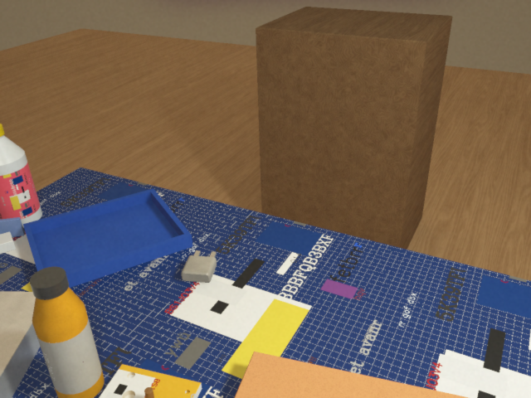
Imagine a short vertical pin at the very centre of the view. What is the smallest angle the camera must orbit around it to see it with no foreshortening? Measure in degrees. 30
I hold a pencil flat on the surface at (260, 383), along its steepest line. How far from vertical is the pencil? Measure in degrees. 90
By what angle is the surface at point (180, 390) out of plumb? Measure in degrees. 90
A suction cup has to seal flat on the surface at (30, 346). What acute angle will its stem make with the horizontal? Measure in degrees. 0
